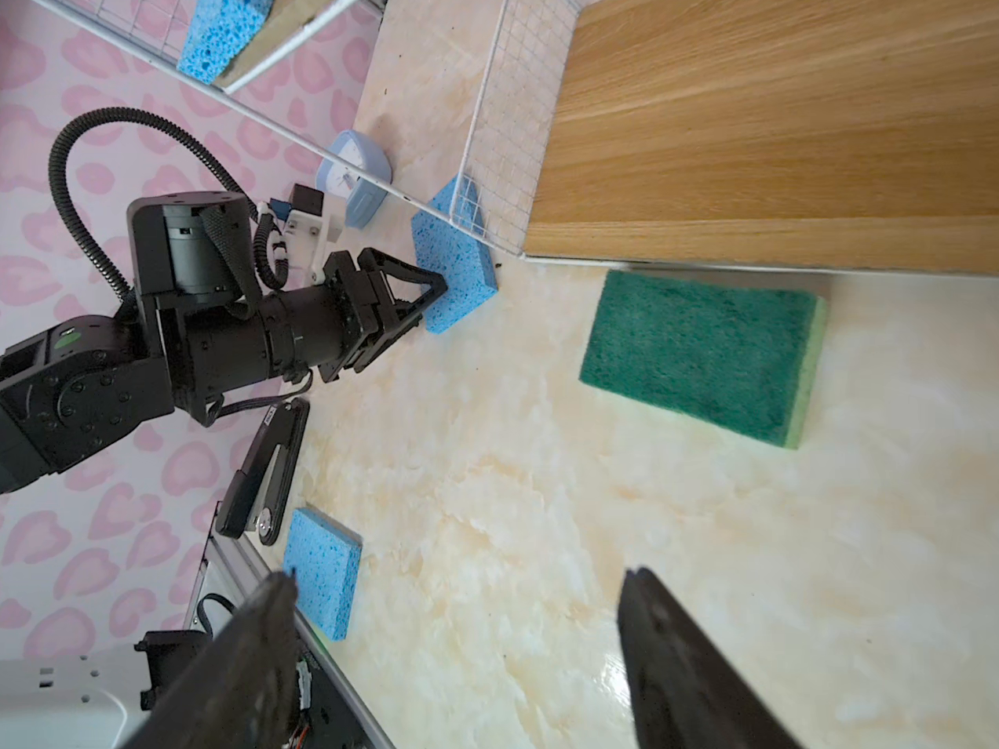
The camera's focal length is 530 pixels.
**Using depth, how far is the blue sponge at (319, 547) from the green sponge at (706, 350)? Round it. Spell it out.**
Forty centimetres

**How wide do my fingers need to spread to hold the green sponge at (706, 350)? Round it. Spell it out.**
Six centimetres

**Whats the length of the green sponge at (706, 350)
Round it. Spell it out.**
Twelve centimetres

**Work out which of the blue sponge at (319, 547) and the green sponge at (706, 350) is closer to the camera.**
The green sponge

